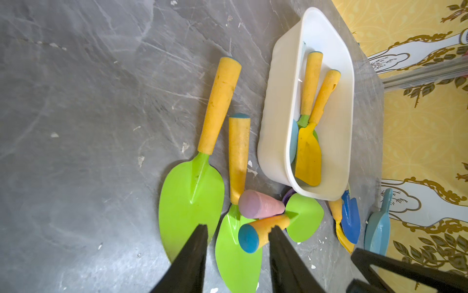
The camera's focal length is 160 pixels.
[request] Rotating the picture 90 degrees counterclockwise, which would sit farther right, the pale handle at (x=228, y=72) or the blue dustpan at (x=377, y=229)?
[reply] The blue dustpan
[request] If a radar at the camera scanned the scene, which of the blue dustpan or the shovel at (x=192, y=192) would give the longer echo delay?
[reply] The blue dustpan
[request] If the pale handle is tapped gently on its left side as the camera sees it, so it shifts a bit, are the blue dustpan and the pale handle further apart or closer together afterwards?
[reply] Closer together
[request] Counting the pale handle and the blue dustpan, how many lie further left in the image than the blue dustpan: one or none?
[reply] One
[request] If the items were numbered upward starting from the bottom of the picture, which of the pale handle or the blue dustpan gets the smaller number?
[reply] The blue dustpan
